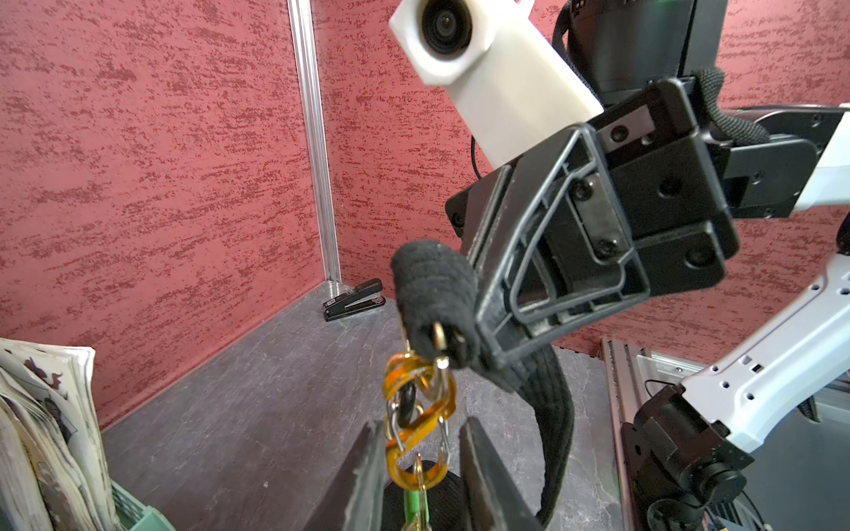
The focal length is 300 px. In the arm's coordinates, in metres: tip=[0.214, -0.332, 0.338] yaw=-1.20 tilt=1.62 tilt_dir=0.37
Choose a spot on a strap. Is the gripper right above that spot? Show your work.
Strap: pixel (432, 294)
Where the gripper would land: (421, 504)
Gap right in the image ≈ 0.002 m
Gap up in the image ≈ -0.015 m (measured in the arm's xy plane; from this camera angle, the point appears above the landing spot)
Image right, in the arm's axes = (cos(yaw), sin(yaw)) = (cos(-1.20), sin(-1.20)) = (0.362, -0.932)
Image up, in the arm's axes = (-sin(yaw), cos(yaw)) = (0.932, 0.362)
Move = gap right * image right + gap up * image up = 0.002 * (0.362, -0.932) + (-0.015) * (0.932, 0.362) = (-0.013, -0.007) m
Goal = tip + move = (0.214, -0.332) + (-0.013, -0.007) = (0.201, -0.339) m
Distance to move = sqrt((-0.013)^2 + (-0.007)^2) = 0.015 m
Lined up (within 0.02 m)? 0.015 < 0.02, so yes
